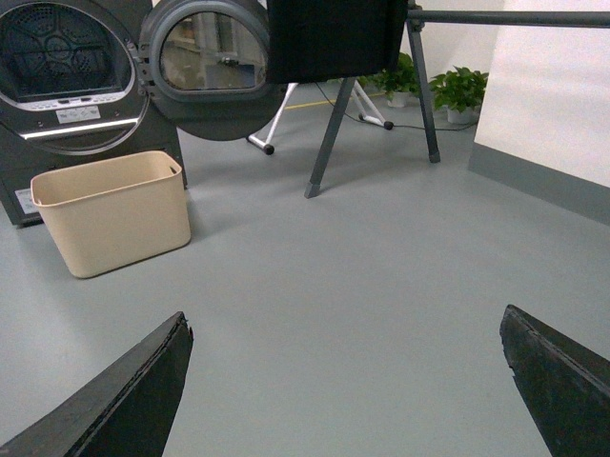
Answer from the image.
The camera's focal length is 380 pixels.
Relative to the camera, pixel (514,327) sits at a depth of 9.4 cm.
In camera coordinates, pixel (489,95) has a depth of 147.1 cm.
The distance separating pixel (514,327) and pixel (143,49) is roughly 127.9 cm.
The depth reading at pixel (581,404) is 7.4 cm.
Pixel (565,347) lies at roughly 8.1 cm from the camera.
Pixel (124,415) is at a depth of 7.0 cm.
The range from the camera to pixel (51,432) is 6.2 cm.
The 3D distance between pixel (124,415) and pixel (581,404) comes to 8.8 cm.
